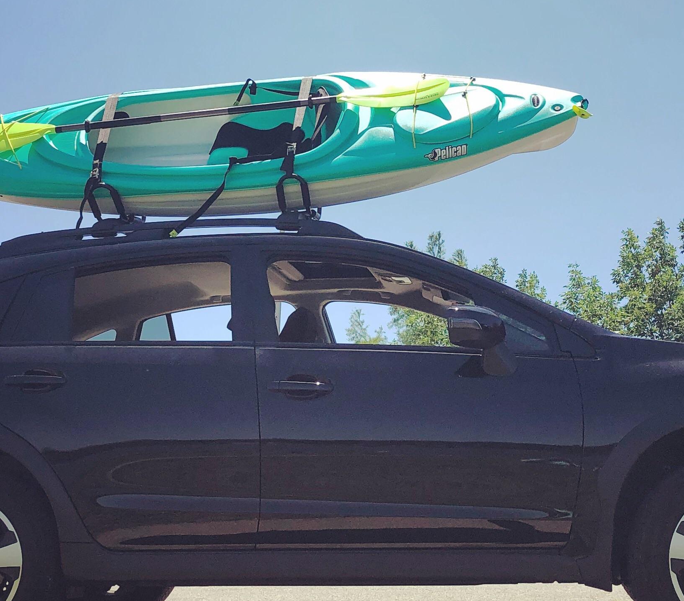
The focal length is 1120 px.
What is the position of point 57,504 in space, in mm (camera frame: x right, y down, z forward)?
(-1190, 846, 4867)

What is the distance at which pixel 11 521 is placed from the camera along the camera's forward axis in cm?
486

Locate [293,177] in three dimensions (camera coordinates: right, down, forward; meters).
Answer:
(-0.27, -0.69, 6.24)

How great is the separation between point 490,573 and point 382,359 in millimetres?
972

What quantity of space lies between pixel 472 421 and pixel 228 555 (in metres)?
1.15

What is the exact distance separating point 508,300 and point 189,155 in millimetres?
2563

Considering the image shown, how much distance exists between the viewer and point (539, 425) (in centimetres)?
466

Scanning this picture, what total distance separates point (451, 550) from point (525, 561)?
303mm

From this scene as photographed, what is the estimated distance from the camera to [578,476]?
15.1 feet

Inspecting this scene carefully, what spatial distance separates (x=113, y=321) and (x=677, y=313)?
5234cm

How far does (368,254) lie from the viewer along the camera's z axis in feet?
16.7

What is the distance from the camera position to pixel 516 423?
466cm

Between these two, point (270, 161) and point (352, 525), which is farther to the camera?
point (270, 161)

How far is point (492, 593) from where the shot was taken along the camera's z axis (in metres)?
7.90

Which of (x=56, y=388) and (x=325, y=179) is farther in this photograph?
(x=325, y=179)

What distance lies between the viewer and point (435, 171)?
6804 millimetres

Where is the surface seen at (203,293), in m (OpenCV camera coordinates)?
(-0.64, -0.03, 5.27)

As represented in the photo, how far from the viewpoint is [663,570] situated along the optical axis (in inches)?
177

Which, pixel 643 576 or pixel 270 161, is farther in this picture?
pixel 270 161

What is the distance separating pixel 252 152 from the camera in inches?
258

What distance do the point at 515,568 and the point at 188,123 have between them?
347 centimetres
